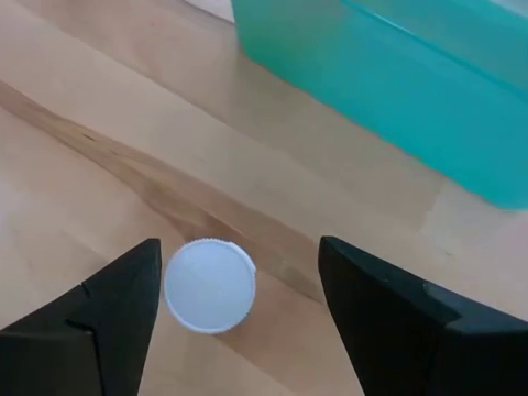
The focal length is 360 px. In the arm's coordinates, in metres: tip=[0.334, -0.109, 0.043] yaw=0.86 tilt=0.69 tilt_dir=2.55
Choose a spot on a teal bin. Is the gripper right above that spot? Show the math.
Teal bin: pixel (442, 70)
Spot straight below the gripper: (249, 273)
Error right in the image ≈ 0.065 m
Error up in the image ≈ 0.058 m
Image right, in the arm's axes = (cos(yaw), sin(yaw)) = (cos(0.86), sin(0.86)) = (0.652, 0.758)
Image up, in the arm's axes = (-sin(yaw), cos(yaw)) = (-0.758, 0.652)
Move = error right × image right + error up × image up = 0.065 × (0.652, 0.758) + 0.058 × (-0.758, 0.652) = (-0.002, 0.087) m
Goal = tip + move = (0.334, -0.109) + (-0.002, 0.087) = (0.332, -0.022) m
Length of the move = √((-0.002)² + 0.087²) = 0.087 m
Lined up (within 0.02 m)? 0.087 ≥ 0.02, so no
